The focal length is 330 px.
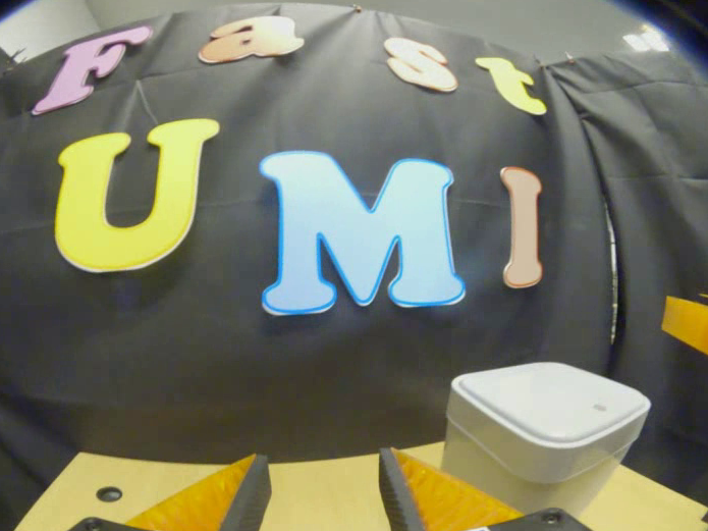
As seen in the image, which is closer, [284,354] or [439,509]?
[439,509]

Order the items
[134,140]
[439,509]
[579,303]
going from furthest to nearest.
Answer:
[579,303], [134,140], [439,509]

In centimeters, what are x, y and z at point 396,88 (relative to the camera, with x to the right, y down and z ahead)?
(10.9, -47.5, 65.6)

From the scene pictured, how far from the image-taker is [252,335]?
1.806ft

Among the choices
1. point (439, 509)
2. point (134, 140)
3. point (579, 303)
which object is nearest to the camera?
point (439, 509)

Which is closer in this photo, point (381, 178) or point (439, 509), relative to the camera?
point (439, 509)

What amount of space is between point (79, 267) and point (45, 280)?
107 millimetres

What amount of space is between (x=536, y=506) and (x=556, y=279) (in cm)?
54.3

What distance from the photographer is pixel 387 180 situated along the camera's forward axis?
0.63m

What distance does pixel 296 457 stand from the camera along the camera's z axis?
557mm

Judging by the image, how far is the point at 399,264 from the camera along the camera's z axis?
0.63m

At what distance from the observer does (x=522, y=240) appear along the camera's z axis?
61.7 centimetres

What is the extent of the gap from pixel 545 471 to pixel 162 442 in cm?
66.7

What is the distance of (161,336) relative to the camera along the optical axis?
502mm

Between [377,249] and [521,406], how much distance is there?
0.41m

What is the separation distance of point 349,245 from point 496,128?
0.47m

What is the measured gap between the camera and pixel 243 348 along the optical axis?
21.42 inches

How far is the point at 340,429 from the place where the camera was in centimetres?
58.5

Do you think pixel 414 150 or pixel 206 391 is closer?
pixel 206 391

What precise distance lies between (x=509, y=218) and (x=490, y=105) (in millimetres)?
323

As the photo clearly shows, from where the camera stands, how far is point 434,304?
63.5 cm

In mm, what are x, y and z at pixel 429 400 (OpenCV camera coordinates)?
(171, 324, 638)

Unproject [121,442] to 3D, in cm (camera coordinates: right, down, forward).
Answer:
(-48.8, 40.5, 45.6)
